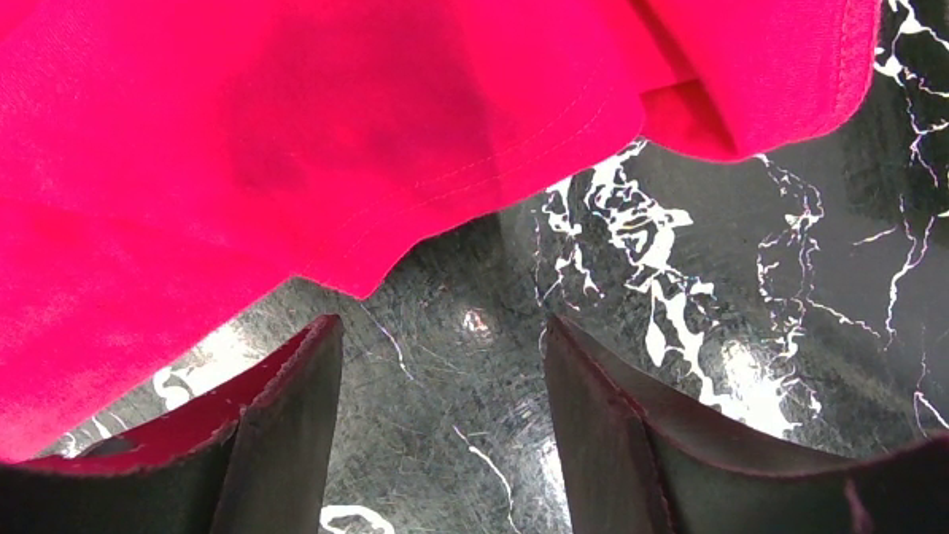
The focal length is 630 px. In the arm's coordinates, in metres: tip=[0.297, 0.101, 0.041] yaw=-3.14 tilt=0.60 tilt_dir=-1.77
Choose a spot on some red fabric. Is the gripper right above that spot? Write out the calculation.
Red fabric: pixel (224, 78)
Where the gripper would land: (426, 284)
Gap right in the image ≈ -0.044 m
Gap up in the image ≈ 0.060 m
Image right, in the arm's axes = (cos(yaw), sin(yaw)) = (cos(-3.14), sin(-3.14)) = (-1.000, -0.002)
Image up, in the arm's axes = (-sin(yaw), cos(yaw)) = (0.002, -1.000)
Move = gap right * image right + gap up * image up = -0.044 * (-1.000, -0.002) + 0.060 * (0.002, -1.000) = (0.044, -0.060) m
New position = tip + move = (0.297, 0.101) + (0.044, -0.060) = (0.341, 0.041) m
Length of the move = sqrt(0.044^2 + (-0.060)^2) = 0.074 m
Lined up (within 0.02 m)? 0.074 >= 0.02, so no
